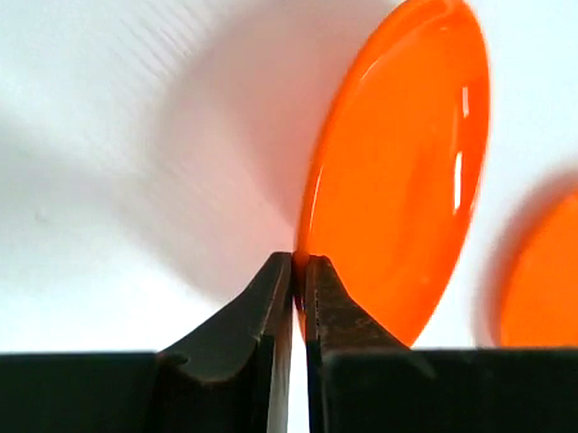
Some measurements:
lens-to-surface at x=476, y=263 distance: 0.302 m
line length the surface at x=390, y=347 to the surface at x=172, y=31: 0.152 m
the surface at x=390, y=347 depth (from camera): 0.080 m
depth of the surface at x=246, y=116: 0.209 m
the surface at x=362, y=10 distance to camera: 0.219 m
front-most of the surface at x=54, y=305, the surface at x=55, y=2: the surface at x=55, y=2
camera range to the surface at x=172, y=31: 0.187 m
